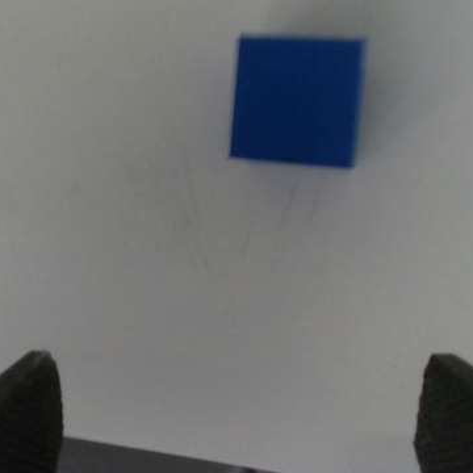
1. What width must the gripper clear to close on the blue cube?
Close to 51mm.
